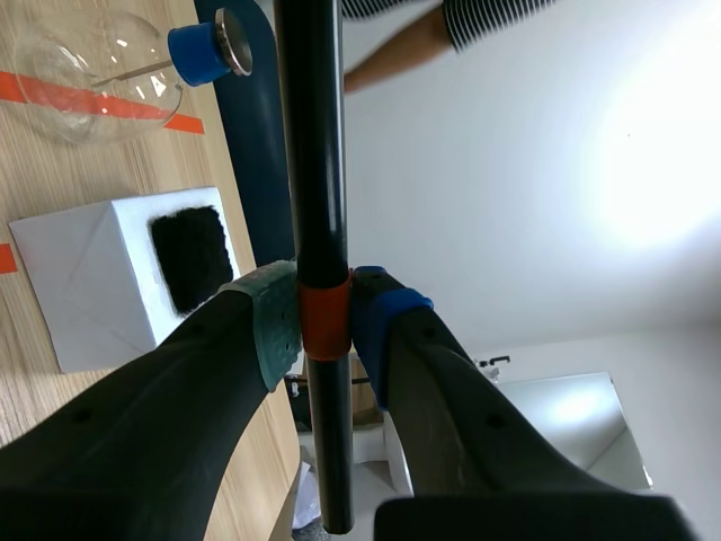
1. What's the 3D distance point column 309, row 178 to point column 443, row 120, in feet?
4.8 feet
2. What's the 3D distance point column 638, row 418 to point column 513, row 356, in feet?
2.2 feet
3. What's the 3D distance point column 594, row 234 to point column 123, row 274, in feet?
6.4 feet
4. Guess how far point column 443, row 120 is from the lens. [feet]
4.8 feet
